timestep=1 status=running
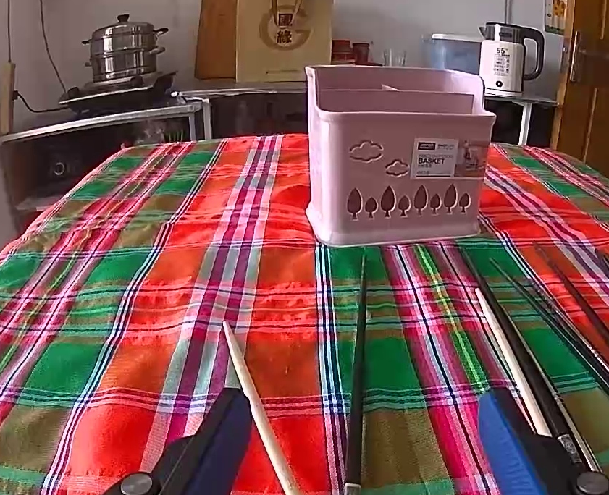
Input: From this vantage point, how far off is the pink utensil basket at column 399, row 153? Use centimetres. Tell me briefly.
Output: I'd estimate 33.5 cm.
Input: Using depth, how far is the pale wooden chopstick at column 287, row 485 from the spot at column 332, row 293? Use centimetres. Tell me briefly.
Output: I'd say 15.4 cm.
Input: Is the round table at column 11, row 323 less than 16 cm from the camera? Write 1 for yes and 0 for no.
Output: 0
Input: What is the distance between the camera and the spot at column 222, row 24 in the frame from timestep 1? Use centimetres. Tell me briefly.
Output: Estimated at 149.8 cm.
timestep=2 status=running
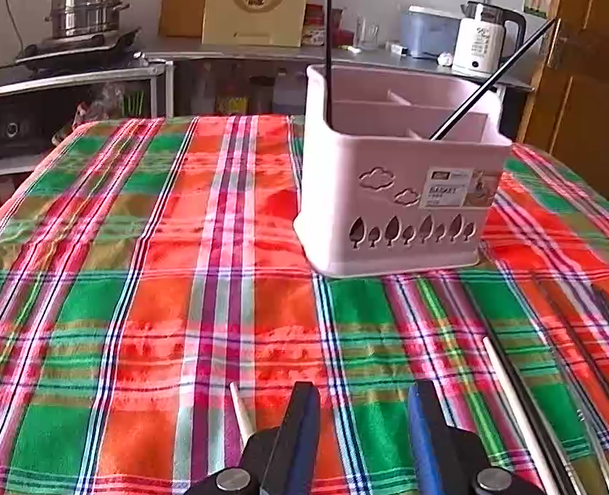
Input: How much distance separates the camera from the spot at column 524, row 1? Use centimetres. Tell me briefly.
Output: The camera is 150.1 cm from the spot at column 524, row 1.
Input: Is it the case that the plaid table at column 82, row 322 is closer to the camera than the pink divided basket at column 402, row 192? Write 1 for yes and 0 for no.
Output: 1
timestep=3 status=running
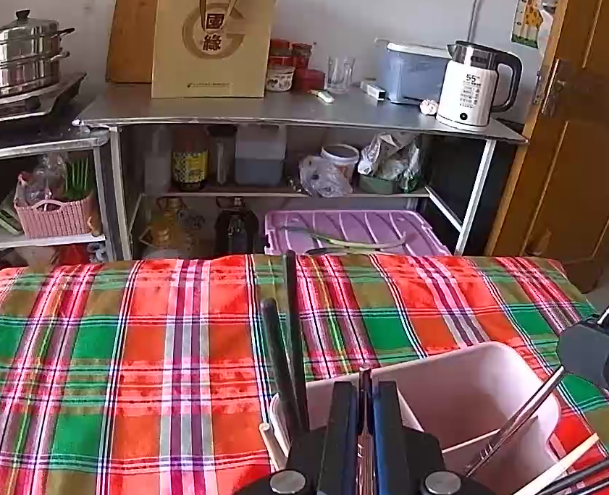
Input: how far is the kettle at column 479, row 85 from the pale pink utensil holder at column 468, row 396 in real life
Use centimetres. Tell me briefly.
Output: They're about 102.7 cm apart.
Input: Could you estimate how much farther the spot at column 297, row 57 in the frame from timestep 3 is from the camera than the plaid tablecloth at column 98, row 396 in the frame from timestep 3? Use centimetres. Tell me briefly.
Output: Looks like 100.1 cm.
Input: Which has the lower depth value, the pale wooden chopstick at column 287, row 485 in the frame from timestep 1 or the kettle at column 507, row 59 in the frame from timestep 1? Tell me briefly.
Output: The pale wooden chopstick is closer.
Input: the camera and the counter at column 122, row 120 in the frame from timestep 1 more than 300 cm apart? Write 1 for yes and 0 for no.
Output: 0
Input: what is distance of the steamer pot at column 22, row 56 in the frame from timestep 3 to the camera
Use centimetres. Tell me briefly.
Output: 91.4 cm.
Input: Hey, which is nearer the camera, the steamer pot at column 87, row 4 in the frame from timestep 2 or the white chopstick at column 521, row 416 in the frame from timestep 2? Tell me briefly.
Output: The white chopstick is closer.
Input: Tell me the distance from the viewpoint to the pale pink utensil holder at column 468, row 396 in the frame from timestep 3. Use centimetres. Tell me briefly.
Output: Maybe 25.0 cm.
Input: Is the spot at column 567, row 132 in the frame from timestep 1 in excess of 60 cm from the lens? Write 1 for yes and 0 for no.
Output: 1
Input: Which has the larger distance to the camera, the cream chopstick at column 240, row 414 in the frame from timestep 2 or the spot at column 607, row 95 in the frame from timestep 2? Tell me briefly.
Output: That would be the spot at column 607, row 95 in the frame from timestep 2.
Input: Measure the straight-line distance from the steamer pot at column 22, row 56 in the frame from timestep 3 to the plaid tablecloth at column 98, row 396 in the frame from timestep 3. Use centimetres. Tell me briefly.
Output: Close to 102.0 cm.
